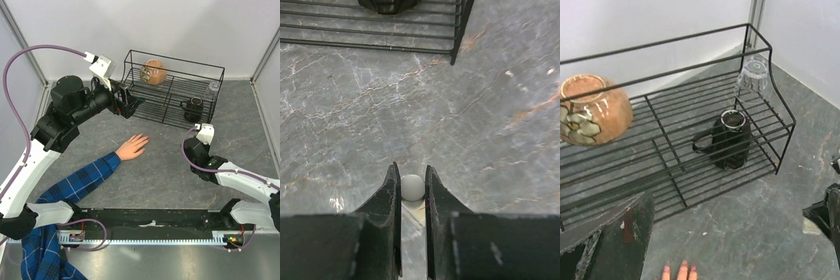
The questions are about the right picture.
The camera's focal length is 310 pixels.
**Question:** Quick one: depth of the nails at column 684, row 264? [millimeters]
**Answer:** 537mm

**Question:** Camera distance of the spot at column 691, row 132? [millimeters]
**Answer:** 736mm

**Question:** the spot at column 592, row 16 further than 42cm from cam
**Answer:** yes

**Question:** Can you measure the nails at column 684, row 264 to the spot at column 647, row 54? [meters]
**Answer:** 0.475m

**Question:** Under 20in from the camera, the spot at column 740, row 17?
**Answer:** no

